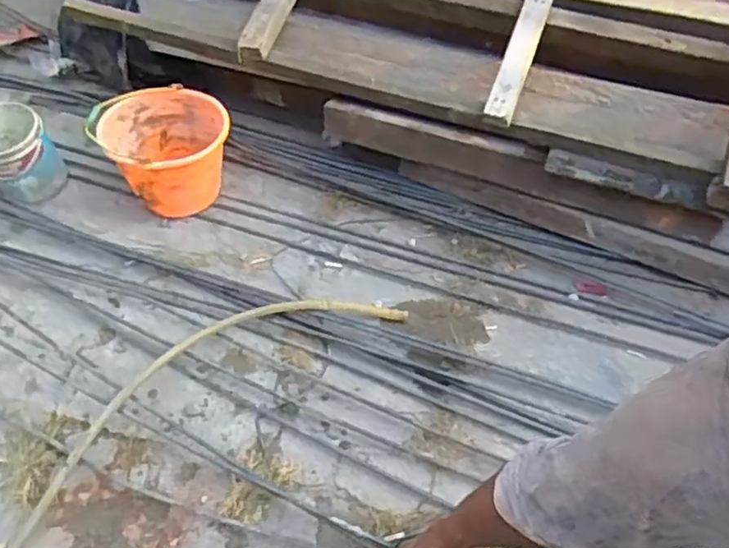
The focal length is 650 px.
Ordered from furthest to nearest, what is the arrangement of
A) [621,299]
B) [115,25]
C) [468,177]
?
[115,25], [468,177], [621,299]

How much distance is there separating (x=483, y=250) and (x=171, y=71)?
3.720 ft

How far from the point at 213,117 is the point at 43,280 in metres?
0.617

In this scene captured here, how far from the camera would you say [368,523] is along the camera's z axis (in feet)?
3.983

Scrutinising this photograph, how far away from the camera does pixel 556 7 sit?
5.033 feet

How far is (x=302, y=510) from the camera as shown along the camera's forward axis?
1226 millimetres

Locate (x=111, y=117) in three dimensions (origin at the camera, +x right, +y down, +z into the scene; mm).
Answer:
(-664, -411, 1708)

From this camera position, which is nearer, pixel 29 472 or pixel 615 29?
pixel 29 472

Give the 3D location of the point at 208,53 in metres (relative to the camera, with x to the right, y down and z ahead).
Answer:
(-0.417, -0.590, 1.748)

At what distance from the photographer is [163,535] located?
1.225m

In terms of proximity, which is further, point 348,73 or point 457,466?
point 348,73

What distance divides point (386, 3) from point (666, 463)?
141.3cm

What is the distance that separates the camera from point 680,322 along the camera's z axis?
1.471 metres

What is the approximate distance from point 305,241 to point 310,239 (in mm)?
14

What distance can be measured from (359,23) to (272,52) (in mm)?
237

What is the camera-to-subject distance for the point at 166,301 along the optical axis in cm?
155.6

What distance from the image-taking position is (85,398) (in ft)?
4.609

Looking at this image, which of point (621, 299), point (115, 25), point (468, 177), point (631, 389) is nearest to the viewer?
point (631, 389)

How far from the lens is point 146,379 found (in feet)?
4.486

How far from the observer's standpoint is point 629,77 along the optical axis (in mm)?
1493

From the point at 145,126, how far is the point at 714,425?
159.2cm

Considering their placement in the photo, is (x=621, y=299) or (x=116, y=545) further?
(x=621, y=299)

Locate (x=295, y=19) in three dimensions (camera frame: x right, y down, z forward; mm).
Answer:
(-174, -647, 1656)
